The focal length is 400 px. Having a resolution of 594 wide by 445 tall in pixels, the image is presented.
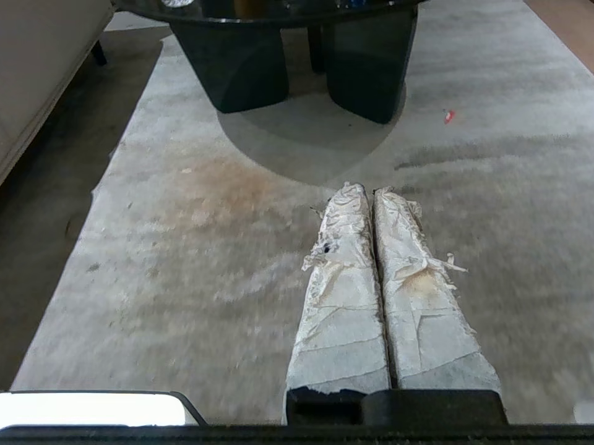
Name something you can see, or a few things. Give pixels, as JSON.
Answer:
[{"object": "black counter", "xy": [283, 9]}]

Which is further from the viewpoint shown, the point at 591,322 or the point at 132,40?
the point at 132,40

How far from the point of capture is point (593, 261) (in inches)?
29.71

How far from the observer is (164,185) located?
3.547ft

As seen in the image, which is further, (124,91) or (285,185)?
(124,91)

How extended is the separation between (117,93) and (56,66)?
275 mm

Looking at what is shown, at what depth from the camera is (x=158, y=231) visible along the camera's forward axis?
0.977m

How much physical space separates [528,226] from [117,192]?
3.338 feet

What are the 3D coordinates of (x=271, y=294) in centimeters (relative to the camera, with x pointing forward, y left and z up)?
(82.0, 5.1, -14.8)

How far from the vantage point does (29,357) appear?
0.803m

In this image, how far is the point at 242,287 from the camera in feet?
2.760

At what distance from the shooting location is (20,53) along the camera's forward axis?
102.4 centimetres

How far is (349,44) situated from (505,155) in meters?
0.496

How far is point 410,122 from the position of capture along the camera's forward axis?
3.683 ft

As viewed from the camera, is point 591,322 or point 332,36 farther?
point 332,36

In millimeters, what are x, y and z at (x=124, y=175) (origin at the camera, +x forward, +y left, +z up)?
(1129, 466, 129)

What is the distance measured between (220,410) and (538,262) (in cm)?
67.5

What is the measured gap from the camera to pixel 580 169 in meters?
0.921
